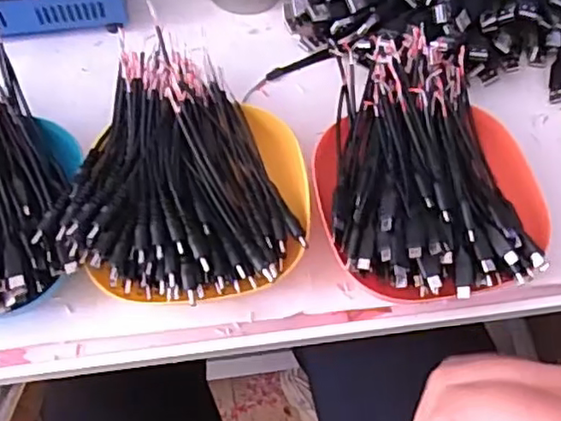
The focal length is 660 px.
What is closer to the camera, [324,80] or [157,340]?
[157,340]

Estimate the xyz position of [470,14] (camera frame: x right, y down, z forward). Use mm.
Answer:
(139, -143, 483)

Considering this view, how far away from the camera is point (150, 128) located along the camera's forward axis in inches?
16.25

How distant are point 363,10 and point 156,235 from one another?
23.3cm

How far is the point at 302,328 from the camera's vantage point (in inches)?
15.72

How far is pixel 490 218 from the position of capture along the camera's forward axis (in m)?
0.385

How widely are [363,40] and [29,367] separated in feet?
1.017

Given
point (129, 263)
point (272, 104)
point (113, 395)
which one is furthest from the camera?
point (113, 395)

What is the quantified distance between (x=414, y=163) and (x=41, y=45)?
29.4 centimetres

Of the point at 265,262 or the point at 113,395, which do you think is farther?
the point at 113,395

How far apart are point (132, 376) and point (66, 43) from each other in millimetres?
270

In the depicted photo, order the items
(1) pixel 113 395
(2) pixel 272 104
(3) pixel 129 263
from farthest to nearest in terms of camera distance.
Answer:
(1) pixel 113 395 → (2) pixel 272 104 → (3) pixel 129 263

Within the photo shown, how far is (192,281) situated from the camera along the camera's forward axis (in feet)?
1.230

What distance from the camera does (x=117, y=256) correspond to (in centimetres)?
37.0

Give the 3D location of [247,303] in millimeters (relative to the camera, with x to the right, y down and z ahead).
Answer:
(-20, 57, 403)

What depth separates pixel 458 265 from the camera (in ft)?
1.244

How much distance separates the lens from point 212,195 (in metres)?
0.399

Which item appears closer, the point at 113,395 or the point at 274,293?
the point at 274,293

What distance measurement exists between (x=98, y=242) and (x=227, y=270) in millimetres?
74

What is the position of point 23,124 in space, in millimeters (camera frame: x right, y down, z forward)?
(-166, -55, 428)

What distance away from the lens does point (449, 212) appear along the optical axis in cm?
38.5

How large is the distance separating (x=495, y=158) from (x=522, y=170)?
0.020 meters

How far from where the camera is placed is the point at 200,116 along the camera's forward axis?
424 mm
